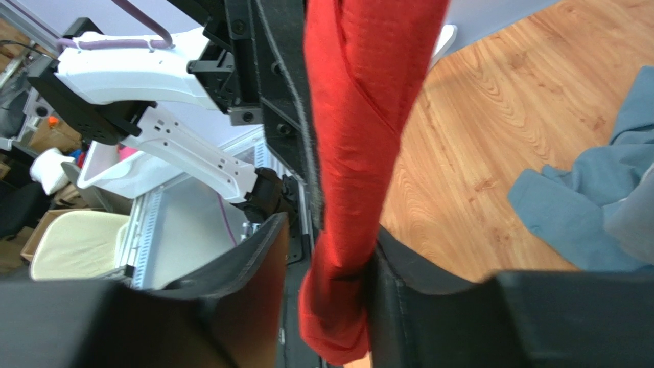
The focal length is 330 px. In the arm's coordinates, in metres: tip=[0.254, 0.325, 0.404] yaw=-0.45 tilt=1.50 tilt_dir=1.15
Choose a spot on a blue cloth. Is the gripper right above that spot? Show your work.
Blue cloth: pixel (564, 201)
Where the gripper would land: (450, 348)
Gap right in the picture ≈ 0.180 m
Gap up in the picture ≈ 0.149 m
Picture right, in the arm's axes = (cos(yaw), sin(yaw)) = (cos(-0.45), sin(-0.45)) = (0.900, -0.435)
Picture up, in the arm's axes = (-sin(yaw), cos(yaw)) = (0.435, 0.900)
Move = gap right · picture right + gap up · picture up = 0.180 · (0.900, -0.435) + 0.149 · (0.435, 0.900) = (0.227, 0.056) m
Goal = tip + move = (0.254, 0.325) + (0.227, 0.056) = (0.481, 0.381) m
Distance to move = √(0.227² + 0.056²) = 0.234 m
Lined up (within 0.02 m)? 0.234 ≥ 0.02, so no
